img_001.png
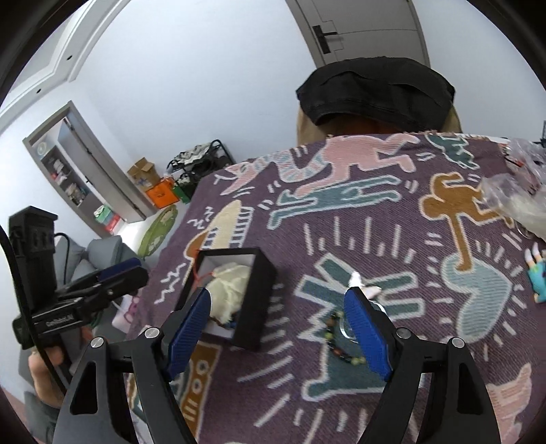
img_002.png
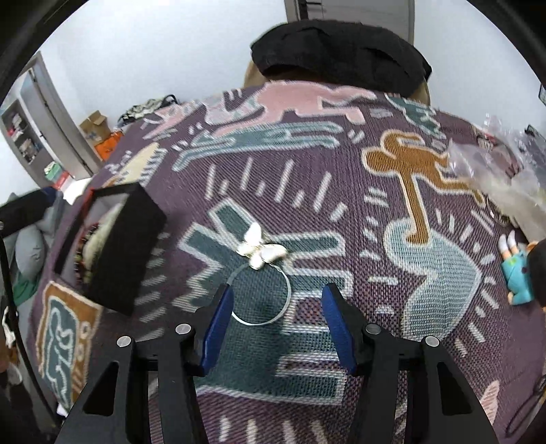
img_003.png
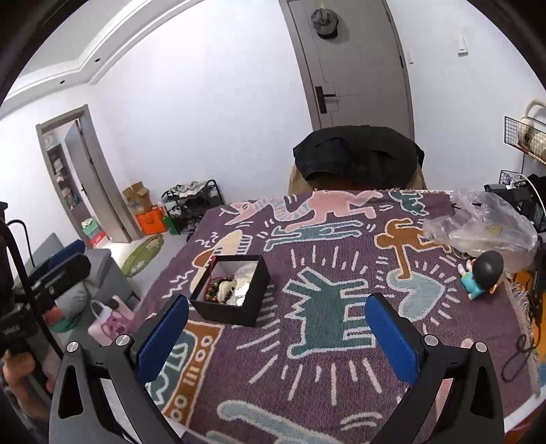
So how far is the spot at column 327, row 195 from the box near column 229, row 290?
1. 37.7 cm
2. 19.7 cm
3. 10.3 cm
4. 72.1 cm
1
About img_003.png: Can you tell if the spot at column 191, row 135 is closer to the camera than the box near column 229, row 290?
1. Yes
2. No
2
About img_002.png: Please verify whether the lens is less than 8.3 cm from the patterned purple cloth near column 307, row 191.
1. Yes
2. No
2
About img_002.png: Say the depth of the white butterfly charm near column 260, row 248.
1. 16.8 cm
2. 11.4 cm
1
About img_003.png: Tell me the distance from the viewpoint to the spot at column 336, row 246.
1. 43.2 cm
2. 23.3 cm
1
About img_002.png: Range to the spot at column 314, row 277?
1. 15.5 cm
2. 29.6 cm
1
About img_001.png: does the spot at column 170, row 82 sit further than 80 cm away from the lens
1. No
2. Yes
2
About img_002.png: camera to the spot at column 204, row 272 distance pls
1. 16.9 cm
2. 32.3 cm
1
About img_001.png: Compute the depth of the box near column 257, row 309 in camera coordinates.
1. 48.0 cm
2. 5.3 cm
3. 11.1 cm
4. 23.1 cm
4
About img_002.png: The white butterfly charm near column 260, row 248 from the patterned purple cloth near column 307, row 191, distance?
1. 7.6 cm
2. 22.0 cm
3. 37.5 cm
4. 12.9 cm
1
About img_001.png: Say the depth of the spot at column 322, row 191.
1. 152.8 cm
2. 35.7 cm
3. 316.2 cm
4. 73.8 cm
2
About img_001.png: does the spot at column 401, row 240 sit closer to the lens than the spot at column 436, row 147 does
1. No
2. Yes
2
